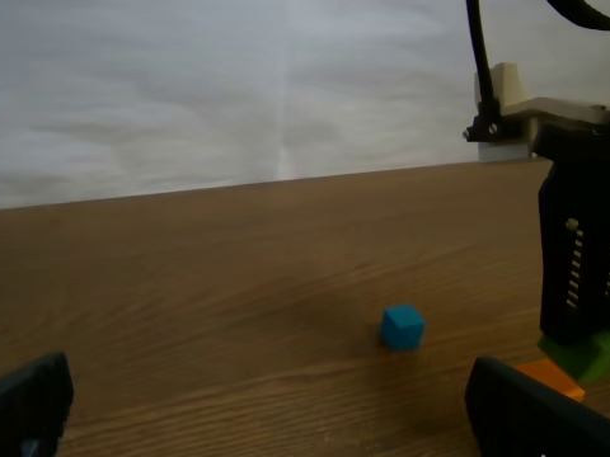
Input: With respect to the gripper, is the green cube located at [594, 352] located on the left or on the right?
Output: I'm going with right.
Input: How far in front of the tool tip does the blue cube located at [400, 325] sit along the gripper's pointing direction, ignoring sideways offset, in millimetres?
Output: Looks like 210 mm.
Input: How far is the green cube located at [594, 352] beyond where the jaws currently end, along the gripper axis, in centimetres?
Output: Approximately 8.6 cm.
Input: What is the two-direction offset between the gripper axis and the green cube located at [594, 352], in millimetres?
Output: Go 150 mm right and 63 mm down.
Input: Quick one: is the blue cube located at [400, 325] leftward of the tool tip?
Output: No.
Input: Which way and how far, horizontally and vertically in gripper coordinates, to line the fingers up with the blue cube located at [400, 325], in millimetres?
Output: It's 102 mm right and 153 mm down in the gripper's frame.
